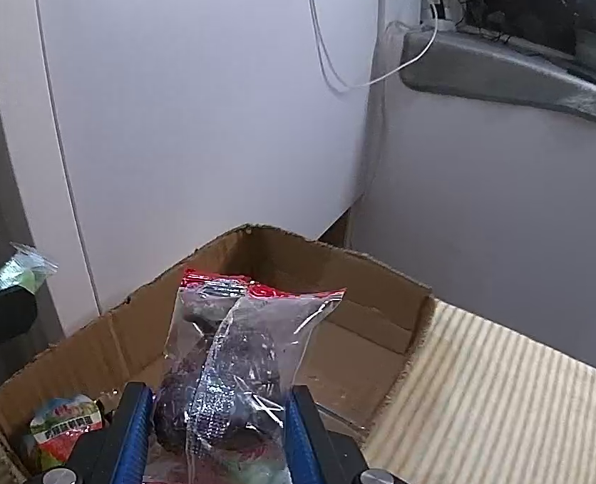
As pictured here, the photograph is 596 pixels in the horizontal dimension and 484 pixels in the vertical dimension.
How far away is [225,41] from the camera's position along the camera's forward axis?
0.357m

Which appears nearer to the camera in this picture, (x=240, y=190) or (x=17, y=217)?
(x=17, y=217)

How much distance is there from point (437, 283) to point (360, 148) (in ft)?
1.000

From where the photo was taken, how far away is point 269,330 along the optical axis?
0.118 m

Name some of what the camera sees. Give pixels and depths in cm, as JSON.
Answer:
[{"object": "green candy", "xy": [28, 269], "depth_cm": 14.0}, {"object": "striped cloth", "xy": [531, 439], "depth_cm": 25.8}, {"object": "box", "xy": [352, 275], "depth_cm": 32.2}, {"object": "white cabinet", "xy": [194, 82], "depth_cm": 33.9}]

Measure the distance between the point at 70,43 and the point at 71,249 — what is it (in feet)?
0.446

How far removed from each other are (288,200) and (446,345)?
30.2cm

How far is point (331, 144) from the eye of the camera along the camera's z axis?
0.638m

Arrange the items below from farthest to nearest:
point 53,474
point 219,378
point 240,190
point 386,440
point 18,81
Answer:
point 240,190 > point 386,440 > point 18,81 > point 219,378 > point 53,474

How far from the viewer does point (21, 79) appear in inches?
7.60

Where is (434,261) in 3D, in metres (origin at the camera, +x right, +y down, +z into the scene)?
(0.267, 0.033, 0.828)

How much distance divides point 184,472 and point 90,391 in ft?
0.601

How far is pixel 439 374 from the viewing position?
12.07 inches

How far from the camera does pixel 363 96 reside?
2.305ft

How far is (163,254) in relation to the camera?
0.369m

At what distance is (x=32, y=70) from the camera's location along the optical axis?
0.198 m

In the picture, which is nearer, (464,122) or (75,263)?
(75,263)

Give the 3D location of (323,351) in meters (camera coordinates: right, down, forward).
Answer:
(0.020, 0.079, 0.314)
